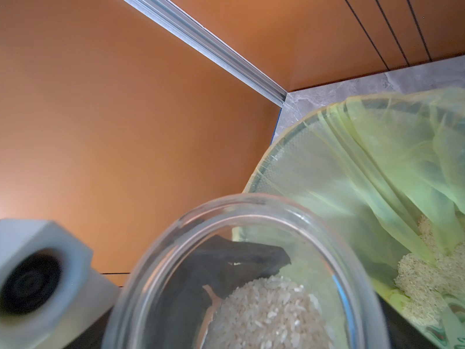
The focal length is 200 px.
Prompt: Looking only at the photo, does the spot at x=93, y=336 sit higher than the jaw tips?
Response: no

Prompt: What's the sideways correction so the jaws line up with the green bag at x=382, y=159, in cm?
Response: 11.9 centimeters to the right

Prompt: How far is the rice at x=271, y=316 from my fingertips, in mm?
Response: ~16 millimeters

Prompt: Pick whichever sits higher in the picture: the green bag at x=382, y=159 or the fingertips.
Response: the green bag at x=382, y=159

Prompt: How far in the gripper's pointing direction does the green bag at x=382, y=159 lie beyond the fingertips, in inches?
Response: ~4.1 inches

